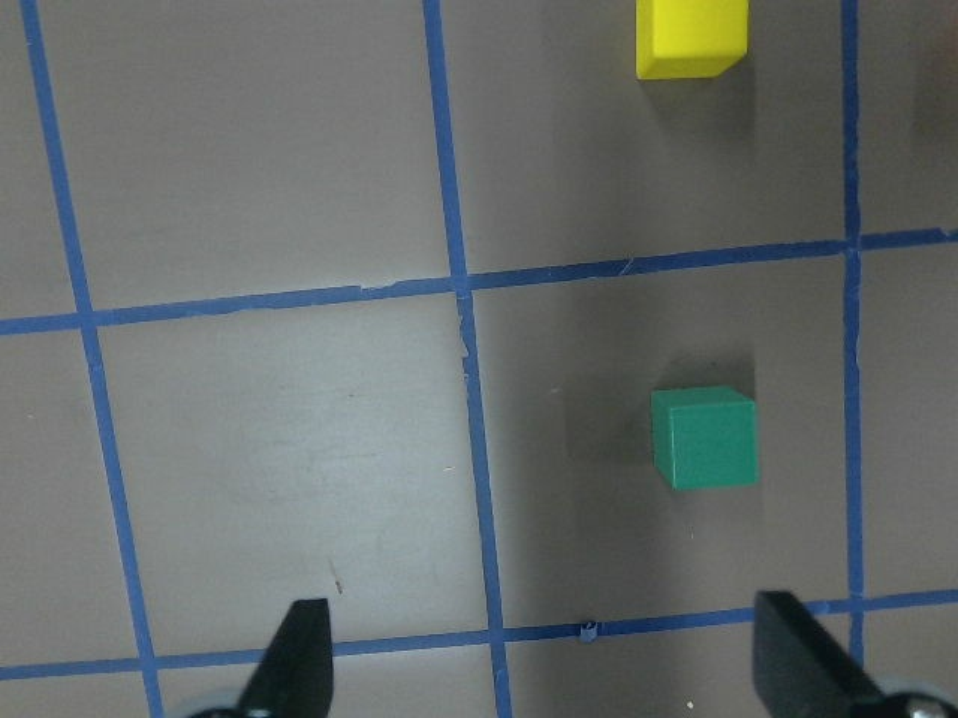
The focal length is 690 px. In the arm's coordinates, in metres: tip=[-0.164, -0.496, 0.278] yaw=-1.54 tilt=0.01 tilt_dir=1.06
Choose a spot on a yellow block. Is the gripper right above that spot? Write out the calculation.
Yellow block: pixel (686, 38)
Spot straight below the gripper: (510, 403)
Offset right in the picture ≈ 0.094 m
Offset up in the picture ≈ 0.202 m
Picture right, in the arm's axes = (cos(yaw), sin(yaw)) = (cos(-1.54), sin(-1.54)) = (0.031, -1.000)
Picture up, in the arm's axes = (-sin(yaw), cos(yaw)) = (1.000, 0.031)
Move = offset right · picture right + offset up · picture up = 0.094 · (0.031, -1.000) + 0.202 · (1.000, 0.031) = (0.205, -0.088) m
Goal = tip + move = (-0.164, -0.496) + (0.205, -0.088) = (0.041, -0.584) m
Length of the move = √(0.205² + (-0.088)²) = 0.223 m
Lined up (within 0.02 m)? 0.223 ≥ 0.02, so no
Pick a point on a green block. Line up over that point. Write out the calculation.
Green block: pixel (704, 427)
Spot straight below the gripper: (510, 403)
Offset right in the picture ≈ 0.109 m
Offset up in the picture ≈ -0.006 m
Picture right, in the arm's axes = (cos(yaw), sin(yaw)) = (cos(-1.54), sin(-1.54)) = (0.031, -1.000)
Picture up, in the arm's axes = (-sin(yaw), cos(yaw)) = (1.000, 0.031)
Move = offset right · picture right + offset up · picture up = 0.109 · (0.031, -1.000) + (-0.006) · (1.000, 0.031) = (-0.003, -0.109) m
Goal = tip + move = (-0.164, -0.496) + (-0.003, -0.109) = (-0.167, -0.605) m
Length of the move = √((-0.003)² + (-0.109)²) = 0.109 m
Lined up already (within 0.02 m)? 0.109 ≥ 0.02, so no
